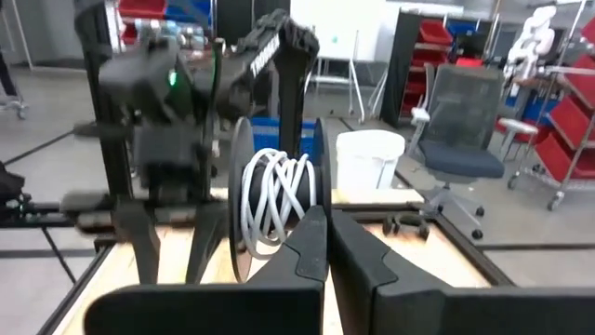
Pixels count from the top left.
depth reading for point (455, 131)	223 centimeters
depth reading for point (342, 78)	511 centimeters
depth reading for point (237, 225)	12 centimeters
farthest of point (558, 118) and point (244, 180)	Point (558, 118)
nearer item, point (339, 42) vs point (544, 132)	Point (544, 132)
